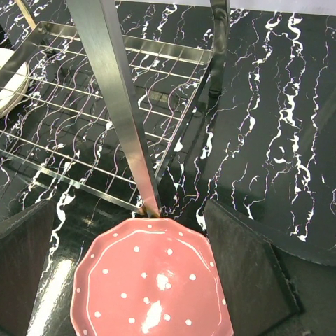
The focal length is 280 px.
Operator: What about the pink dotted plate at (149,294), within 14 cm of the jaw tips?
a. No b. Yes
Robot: a
